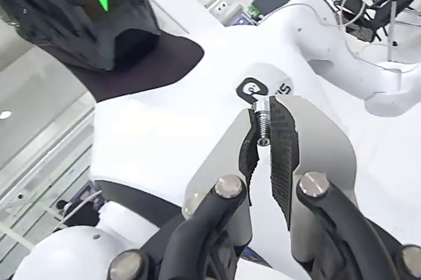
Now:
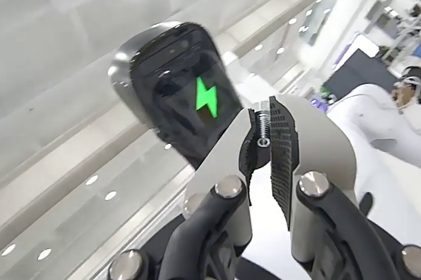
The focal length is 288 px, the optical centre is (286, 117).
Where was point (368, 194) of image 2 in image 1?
hidden
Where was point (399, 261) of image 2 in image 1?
on the gripper
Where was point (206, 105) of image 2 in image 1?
out of view
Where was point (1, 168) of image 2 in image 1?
out of view
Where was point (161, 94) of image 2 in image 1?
out of view
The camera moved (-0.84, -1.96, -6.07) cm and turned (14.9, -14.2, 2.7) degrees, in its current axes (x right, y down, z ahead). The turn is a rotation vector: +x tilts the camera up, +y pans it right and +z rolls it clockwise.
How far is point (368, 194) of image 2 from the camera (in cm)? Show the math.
Match in image 1: hidden, so can't triangulate
Depth by eye ≈ 38.3 cm
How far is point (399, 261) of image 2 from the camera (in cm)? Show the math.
Match in image 1: it moves with the camera, so can't triangulate
Depth by eye ≈ 7.1 cm
